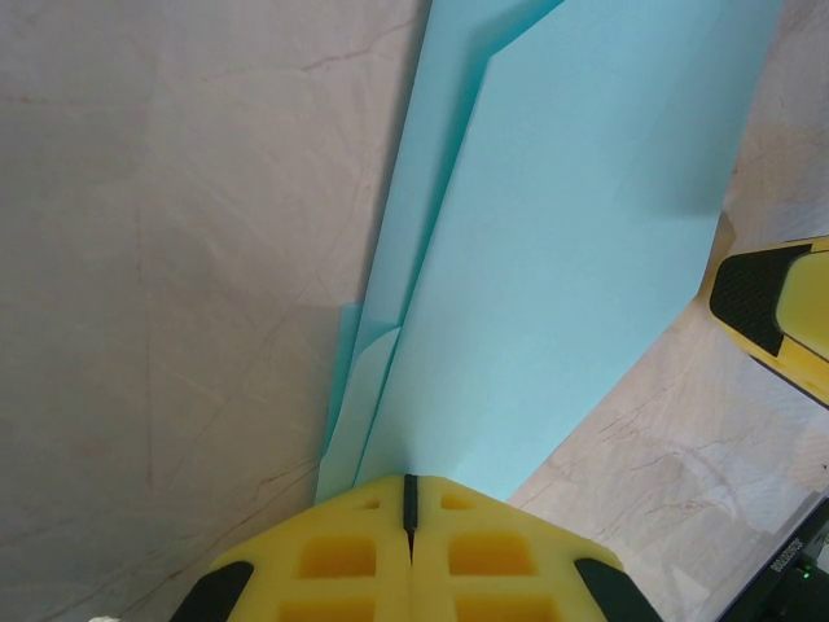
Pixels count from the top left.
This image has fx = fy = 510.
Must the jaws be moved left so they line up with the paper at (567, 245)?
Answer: no
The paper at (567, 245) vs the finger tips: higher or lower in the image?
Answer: higher
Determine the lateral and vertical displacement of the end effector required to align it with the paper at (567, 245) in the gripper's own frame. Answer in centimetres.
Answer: right by 3.0 centimetres, then up by 4.1 centimetres
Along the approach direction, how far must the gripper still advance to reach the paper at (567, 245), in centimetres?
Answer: ~2.4 centimetres
